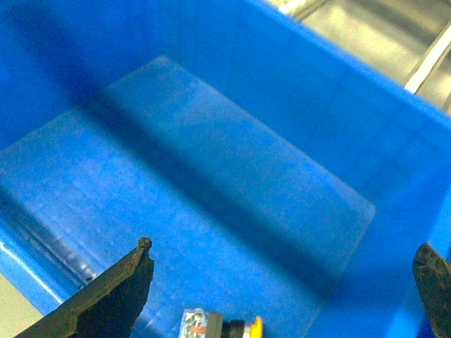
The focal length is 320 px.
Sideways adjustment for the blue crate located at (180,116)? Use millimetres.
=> That's 117 millimeters left.
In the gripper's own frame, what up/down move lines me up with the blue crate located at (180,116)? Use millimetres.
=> The gripper should go 68 millimeters down.
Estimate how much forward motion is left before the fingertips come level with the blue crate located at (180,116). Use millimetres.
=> About 354 millimeters, forward only.
